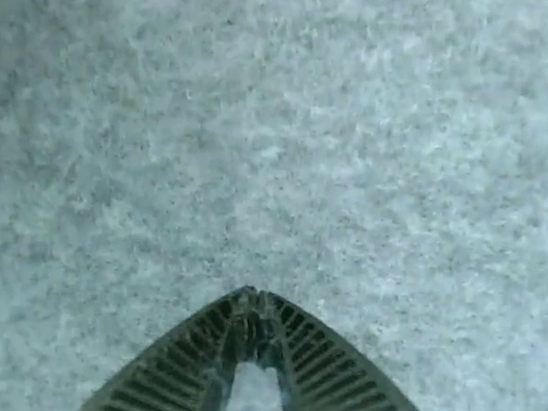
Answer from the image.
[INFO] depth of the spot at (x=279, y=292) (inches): 5.5
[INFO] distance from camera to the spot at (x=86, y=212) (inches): 5.9
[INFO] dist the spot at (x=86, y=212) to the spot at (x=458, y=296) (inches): 4.6
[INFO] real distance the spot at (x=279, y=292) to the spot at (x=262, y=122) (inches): 2.1
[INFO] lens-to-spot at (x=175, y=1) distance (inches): 6.2
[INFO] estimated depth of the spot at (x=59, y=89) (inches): 6.2
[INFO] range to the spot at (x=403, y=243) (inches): 5.4
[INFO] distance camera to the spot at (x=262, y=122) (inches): 5.8
